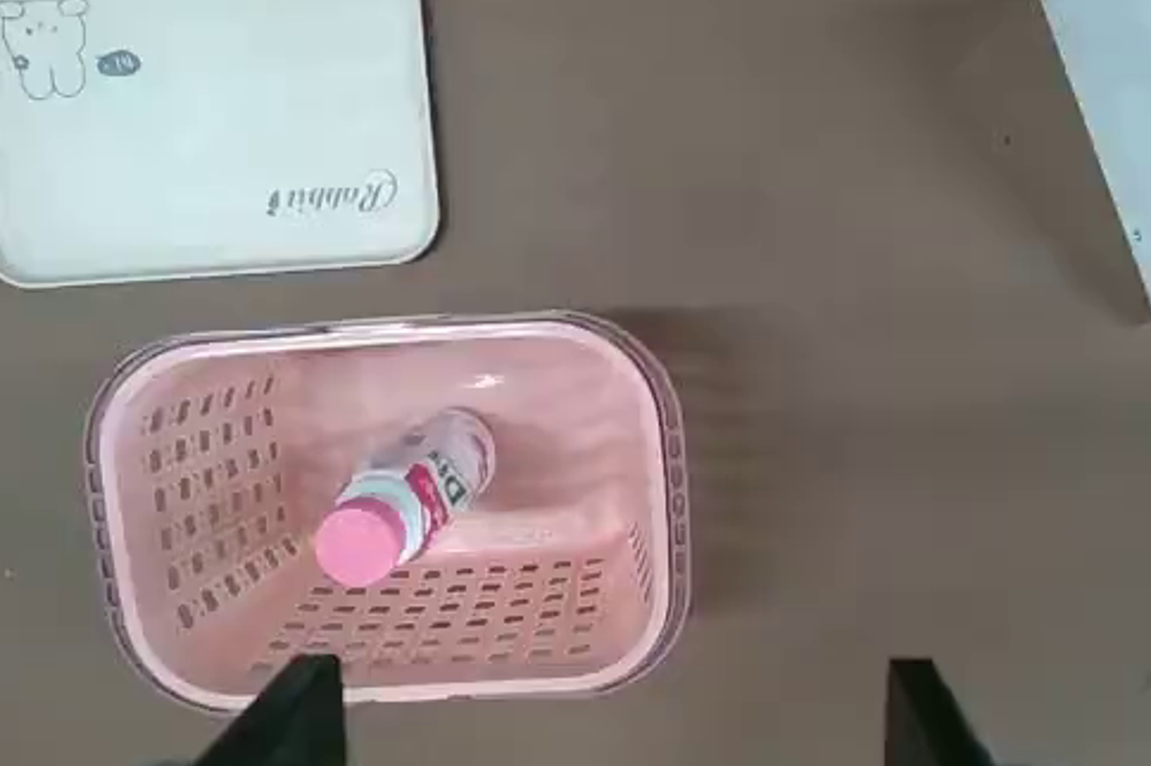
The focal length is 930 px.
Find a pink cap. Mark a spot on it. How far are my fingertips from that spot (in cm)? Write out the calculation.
Where the fingertips would meet: at (621, 671), depth ≈ 15.6 cm
Pink cap: at (362, 538), depth ≈ 43.3 cm
Ahead = object depth - fingertip depth = 43.3 - 15.6 = 27.7 cm
Right of the fingertips ≈ -13.6 cm
Down from the fingertips ≈ 2.8 cm
Total distance = √(ahead² + right² + down²) = √(27.7² + (-13.6)² + 2.8²) = 31.0 cm
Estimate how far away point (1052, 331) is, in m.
0.62
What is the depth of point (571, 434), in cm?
63.1
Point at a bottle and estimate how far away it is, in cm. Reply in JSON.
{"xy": [398, 500], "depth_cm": 45.5}
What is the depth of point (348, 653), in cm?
52.3
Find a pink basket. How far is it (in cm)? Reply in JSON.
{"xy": [224, 443], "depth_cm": 55.4}
